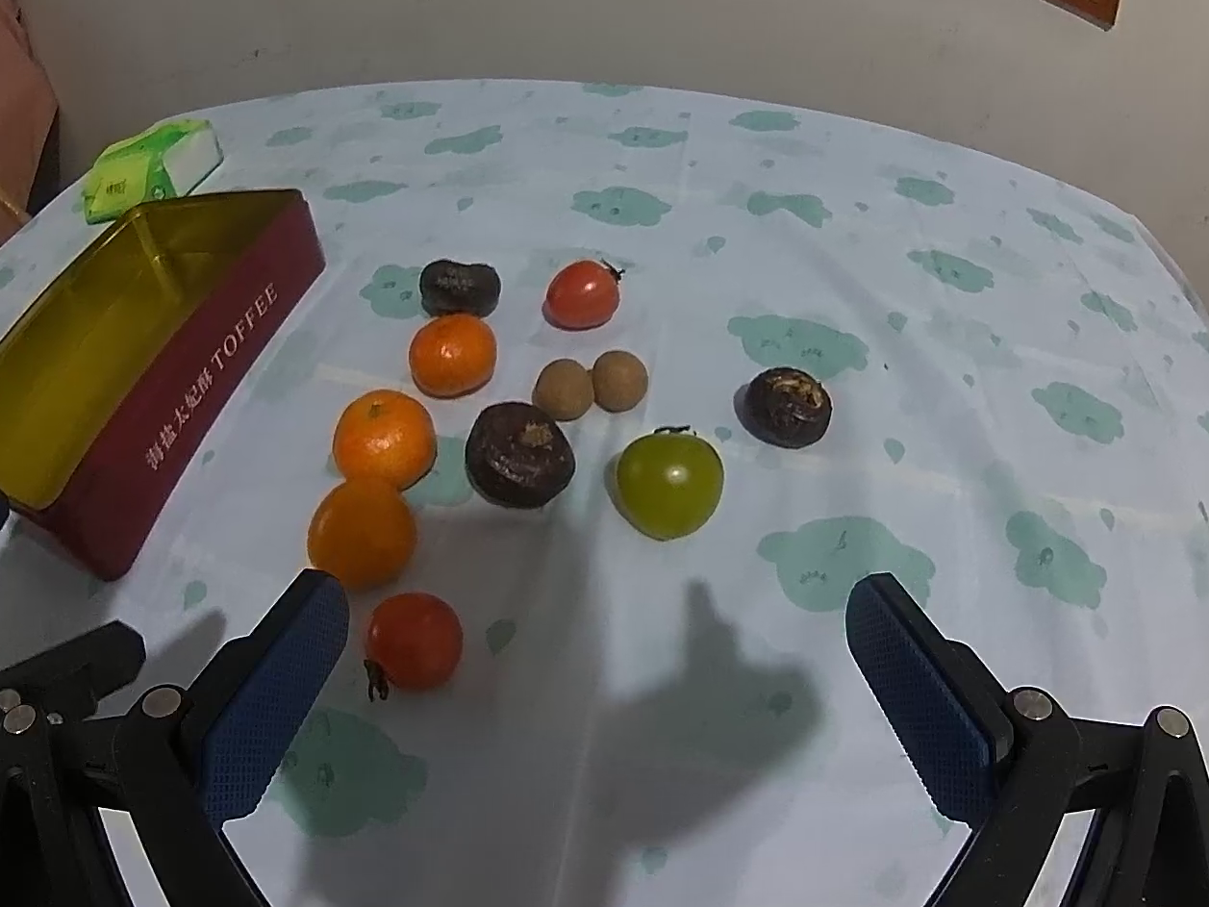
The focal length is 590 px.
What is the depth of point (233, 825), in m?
0.13
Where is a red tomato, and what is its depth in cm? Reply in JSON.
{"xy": [584, 290], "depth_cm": 27.3}
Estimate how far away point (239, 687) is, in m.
0.07
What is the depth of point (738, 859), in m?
0.13
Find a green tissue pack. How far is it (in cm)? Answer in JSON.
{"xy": [167, 161], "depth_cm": 39.3}
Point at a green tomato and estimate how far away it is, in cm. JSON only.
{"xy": [669, 473], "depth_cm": 19.5}
